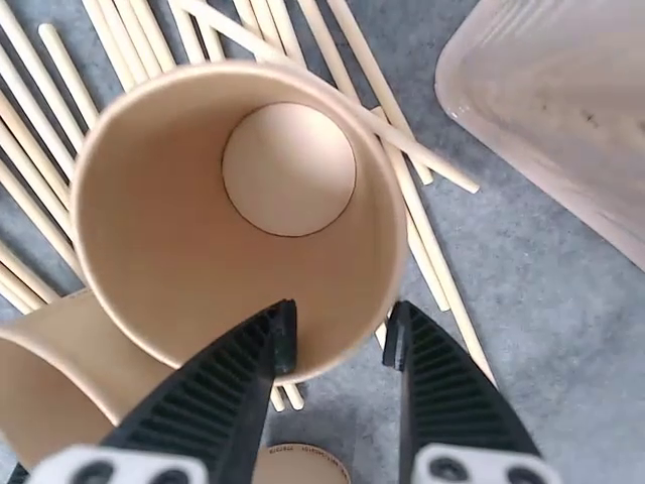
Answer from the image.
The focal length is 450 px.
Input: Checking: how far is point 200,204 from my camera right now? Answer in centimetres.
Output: 15.7cm
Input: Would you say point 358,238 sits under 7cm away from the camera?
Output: no
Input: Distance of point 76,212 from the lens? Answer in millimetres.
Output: 108mm
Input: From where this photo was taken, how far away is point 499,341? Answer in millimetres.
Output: 213mm
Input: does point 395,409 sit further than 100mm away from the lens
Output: yes
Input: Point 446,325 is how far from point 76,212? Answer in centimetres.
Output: 15.9cm
